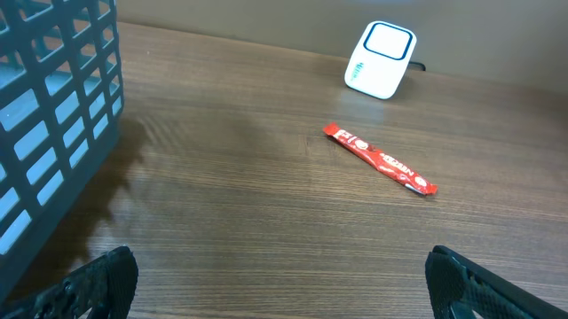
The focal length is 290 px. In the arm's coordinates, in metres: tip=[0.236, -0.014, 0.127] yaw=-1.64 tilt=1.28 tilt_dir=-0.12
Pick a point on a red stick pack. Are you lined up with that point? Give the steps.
Red stick pack: at (382, 160)
Spot straight below the gripper: below the image
Offset right in the image ~ 0.145 m
Offset up in the image ~ 0.218 m
Image right, in the arm's axes = (cos(yaw), sin(yaw)) = (cos(-1.64), sin(-1.64)) = (-0.069, -0.998)
Image up, in the arm's axes = (-sin(yaw), cos(yaw)) = (0.998, -0.069)
Move = offset right * image right + offset up * image up = 0.145 * (-0.069, -0.998) + 0.218 * (0.998, -0.069) = (0.208, -0.160) m
New position = tip + move = (0.236, -0.014) + (0.208, -0.160) = (0.444, -0.174) m
Length of the move = sqrt(0.208**2 + (-0.160)**2) = 0.262 m
Lined up (within 0.02 m)? 0.262 >= 0.02, so no
